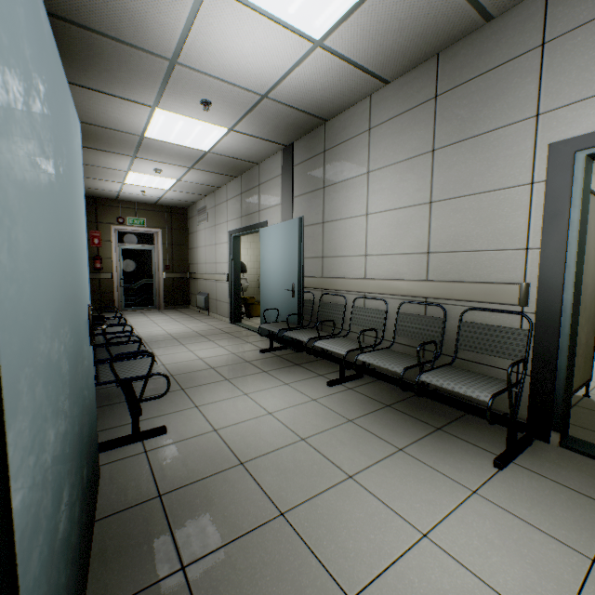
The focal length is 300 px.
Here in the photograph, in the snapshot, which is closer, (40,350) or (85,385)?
(40,350)

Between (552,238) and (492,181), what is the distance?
66 cm

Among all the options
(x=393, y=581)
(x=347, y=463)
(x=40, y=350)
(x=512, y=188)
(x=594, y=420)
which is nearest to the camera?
(x=40, y=350)

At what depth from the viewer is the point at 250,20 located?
95.1 inches

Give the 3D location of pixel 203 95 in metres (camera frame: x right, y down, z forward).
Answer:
(-1.09, -2.34, 3.45)

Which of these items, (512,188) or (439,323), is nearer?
(512,188)

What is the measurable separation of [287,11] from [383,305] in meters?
2.79

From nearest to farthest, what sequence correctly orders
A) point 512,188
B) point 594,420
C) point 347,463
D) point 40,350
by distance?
point 40,350
point 347,463
point 512,188
point 594,420

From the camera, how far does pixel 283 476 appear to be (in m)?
1.85

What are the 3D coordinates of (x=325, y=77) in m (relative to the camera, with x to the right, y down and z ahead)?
(0.30, -2.31, 3.12)

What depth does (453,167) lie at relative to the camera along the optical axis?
8.91 ft

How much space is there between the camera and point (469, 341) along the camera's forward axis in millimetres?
2578

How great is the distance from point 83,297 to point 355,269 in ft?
9.69

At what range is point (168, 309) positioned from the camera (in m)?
9.63

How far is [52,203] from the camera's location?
2.87 feet

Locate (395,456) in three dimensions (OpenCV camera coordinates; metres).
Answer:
(0.68, 1.10, 2.06)

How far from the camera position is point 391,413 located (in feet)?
8.79

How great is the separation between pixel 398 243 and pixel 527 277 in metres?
1.24

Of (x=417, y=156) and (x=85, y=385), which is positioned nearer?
(x=85, y=385)

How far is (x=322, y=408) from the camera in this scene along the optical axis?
2.76 m

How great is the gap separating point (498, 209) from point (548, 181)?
1.14 feet

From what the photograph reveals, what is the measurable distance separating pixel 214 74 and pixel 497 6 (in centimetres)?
253

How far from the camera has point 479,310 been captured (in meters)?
2.54
